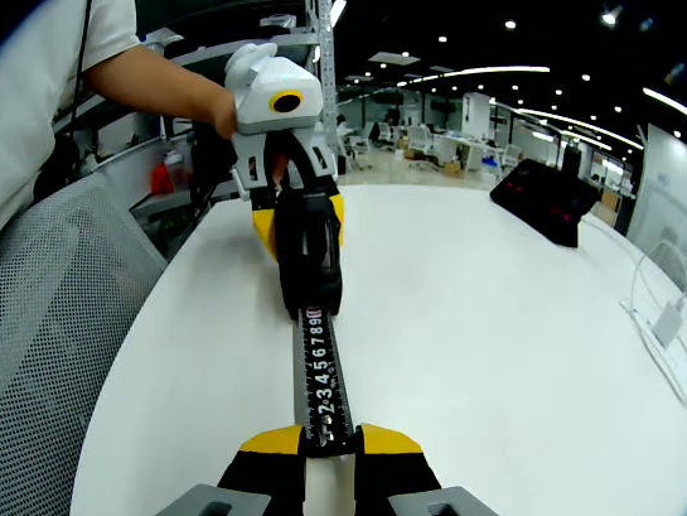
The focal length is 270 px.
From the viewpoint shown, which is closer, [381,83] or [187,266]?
[187,266]

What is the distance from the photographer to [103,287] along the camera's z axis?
19.0 centimetres

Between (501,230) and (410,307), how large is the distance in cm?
25.4

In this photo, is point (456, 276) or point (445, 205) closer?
point (456, 276)

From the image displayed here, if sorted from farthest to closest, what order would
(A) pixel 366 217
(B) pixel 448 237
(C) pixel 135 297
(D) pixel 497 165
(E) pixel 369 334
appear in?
(D) pixel 497 165 → (A) pixel 366 217 → (B) pixel 448 237 → (C) pixel 135 297 → (E) pixel 369 334

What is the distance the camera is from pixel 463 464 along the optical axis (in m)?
0.096

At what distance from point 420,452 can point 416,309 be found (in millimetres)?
138

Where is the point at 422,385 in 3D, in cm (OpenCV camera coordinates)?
(4.9, 7.5, 14.2)

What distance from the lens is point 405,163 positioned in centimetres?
446.9

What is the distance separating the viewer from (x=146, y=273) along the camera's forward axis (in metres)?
0.259

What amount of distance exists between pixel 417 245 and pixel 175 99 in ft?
1.162

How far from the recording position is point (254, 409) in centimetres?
12.7

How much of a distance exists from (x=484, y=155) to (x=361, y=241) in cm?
514.2

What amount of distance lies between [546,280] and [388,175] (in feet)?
12.095

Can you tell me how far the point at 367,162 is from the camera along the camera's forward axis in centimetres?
435.5

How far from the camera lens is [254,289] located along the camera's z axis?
8.91 inches

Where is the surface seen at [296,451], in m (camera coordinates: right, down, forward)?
(-0.016, 0.065, 0.073)

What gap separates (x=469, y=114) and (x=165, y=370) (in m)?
6.133

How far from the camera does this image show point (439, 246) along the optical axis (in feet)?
0.980

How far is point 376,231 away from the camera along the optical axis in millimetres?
328

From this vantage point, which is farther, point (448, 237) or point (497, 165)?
point (497, 165)

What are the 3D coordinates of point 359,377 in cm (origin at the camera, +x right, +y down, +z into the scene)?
(1.0, 7.1, 14.9)

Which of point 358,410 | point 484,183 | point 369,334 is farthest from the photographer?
point 484,183
